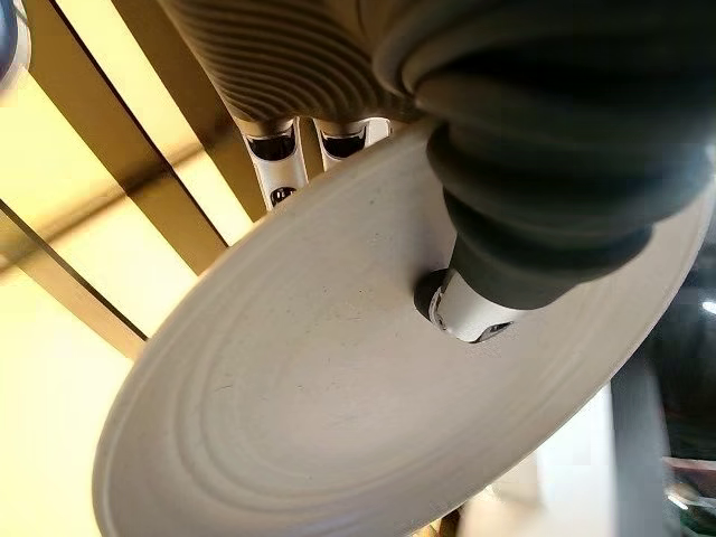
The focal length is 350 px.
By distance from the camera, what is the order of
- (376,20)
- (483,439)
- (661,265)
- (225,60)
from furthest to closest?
1. (483,439)
2. (661,265)
3. (225,60)
4. (376,20)

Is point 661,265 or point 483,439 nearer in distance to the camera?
point 661,265

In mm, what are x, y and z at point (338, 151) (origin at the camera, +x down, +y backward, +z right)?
(-50, -128, -10)

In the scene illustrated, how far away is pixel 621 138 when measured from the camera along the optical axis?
0.047 meters

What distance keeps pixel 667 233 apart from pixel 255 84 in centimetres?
15.6

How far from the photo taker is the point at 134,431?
8.7 cm

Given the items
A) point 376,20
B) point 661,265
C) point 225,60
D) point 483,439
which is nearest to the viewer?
point 376,20

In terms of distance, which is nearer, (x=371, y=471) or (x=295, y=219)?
(x=295, y=219)

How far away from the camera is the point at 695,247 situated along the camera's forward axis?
145 mm

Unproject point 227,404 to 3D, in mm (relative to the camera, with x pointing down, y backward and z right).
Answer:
(35, -105, -41)

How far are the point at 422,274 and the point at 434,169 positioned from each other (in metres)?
0.039

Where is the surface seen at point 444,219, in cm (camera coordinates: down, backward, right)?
(-1.8, -9.4, 2.1)

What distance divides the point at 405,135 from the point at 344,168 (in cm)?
1.5

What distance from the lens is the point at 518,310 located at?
88 millimetres

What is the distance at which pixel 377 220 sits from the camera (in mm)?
85

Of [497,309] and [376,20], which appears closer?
[376,20]

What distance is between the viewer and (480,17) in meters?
0.045

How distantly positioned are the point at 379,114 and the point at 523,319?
0.113 metres

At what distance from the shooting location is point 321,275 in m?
0.090

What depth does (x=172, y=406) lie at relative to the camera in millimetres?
91

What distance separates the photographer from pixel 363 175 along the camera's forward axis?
0.242 feet

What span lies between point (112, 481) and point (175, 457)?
0.62 inches

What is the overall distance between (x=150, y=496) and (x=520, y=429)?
0.190 m
